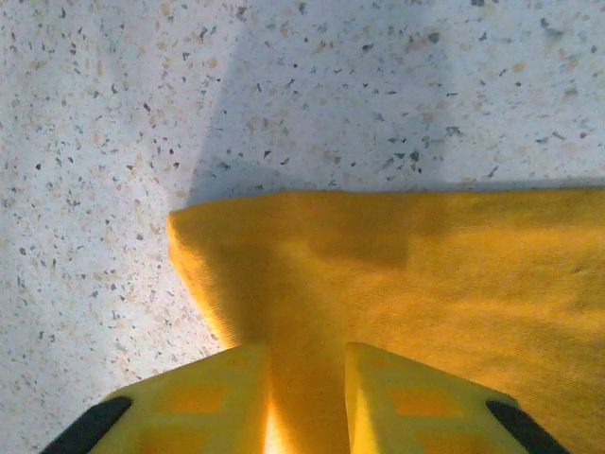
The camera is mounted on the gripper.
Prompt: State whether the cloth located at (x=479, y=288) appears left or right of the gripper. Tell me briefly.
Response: Right, I think.

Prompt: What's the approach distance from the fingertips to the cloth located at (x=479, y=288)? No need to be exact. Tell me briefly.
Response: Something like 20 mm.

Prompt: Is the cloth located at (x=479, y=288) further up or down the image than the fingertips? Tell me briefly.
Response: The cloth located at (x=479, y=288) is further up in the image.

